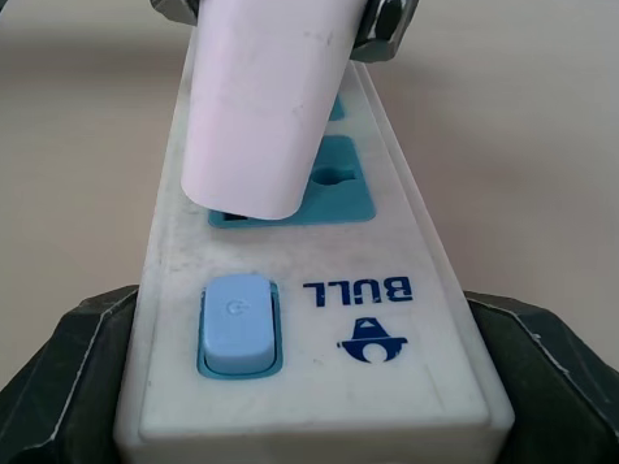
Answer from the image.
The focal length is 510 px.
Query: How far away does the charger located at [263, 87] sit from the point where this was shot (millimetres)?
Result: approx. 76 mm
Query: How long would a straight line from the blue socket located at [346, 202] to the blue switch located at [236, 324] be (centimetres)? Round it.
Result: approx. 4 cm
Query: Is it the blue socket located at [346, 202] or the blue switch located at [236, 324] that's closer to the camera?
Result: the blue switch
